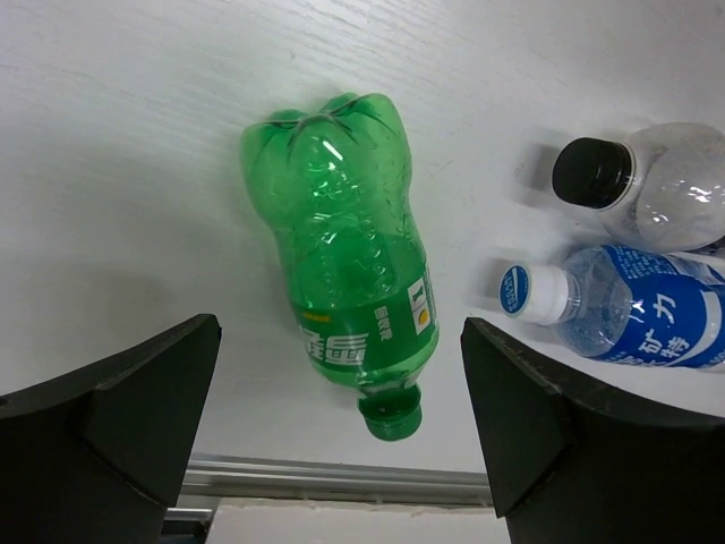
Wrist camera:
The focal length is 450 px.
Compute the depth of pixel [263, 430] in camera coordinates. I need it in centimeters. Close to 25.2 cm.
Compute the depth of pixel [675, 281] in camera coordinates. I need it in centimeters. Close to 21.6 cm.
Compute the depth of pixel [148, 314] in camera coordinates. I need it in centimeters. Close to 20.6 cm.
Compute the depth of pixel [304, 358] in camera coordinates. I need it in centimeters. Close to 23.7 cm.
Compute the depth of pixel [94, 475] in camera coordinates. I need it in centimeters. Close to 8.0 cm.
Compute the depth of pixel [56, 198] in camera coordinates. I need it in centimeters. Close to 17.6 cm.
